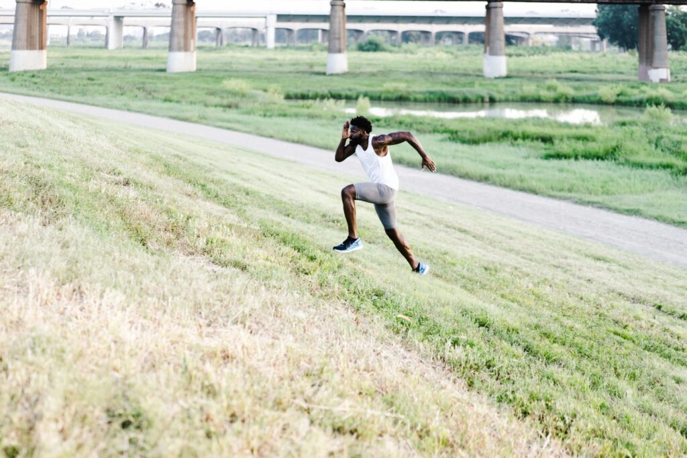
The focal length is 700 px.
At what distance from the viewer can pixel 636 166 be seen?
24.7 m

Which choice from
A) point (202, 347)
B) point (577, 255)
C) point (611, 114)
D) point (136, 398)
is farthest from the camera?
point (611, 114)

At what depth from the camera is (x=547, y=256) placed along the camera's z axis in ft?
41.0

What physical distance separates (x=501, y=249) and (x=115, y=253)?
26.1 feet

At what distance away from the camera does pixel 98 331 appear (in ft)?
15.1

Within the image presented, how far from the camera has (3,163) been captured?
28.6ft

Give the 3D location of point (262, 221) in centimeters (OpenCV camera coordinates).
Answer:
(-112, -10, 973)

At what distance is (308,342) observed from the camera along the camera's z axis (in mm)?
5492

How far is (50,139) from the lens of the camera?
38.5ft

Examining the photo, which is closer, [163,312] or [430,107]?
[163,312]

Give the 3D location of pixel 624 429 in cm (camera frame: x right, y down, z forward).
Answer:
(233, 166, 585)

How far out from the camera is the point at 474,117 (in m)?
41.2

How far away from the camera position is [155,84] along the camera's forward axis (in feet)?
173

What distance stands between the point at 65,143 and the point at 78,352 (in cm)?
843

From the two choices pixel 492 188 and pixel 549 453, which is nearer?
pixel 549 453

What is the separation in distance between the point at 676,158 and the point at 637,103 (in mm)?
27708

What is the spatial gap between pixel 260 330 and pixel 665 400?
160 inches

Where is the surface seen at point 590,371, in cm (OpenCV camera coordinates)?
(243, 141, 696)

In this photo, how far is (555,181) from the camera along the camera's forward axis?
21.9 meters

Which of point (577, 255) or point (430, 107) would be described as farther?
point (430, 107)

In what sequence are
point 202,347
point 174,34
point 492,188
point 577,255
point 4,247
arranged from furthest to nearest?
point 174,34
point 492,188
point 577,255
point 4,247
point 202,347

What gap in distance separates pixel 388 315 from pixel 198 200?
4.69 m

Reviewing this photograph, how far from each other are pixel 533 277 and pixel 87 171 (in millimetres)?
6690
